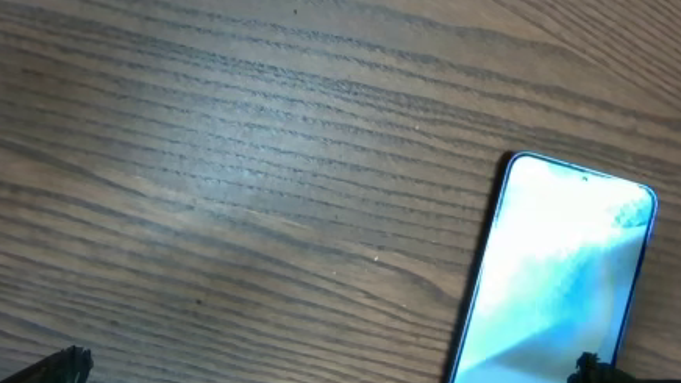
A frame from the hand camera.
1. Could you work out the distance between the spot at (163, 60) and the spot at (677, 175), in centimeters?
My estimate is 27.7 cm.
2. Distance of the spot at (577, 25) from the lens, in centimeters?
It's roughly 24.9 cm from the lens.
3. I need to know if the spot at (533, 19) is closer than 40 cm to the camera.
yes
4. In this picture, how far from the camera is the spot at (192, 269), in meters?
0.186 m.
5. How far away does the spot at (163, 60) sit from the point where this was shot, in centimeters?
17.7 cm, roughly.
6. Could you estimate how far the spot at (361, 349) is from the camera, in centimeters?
I'd say 21.6 cm.
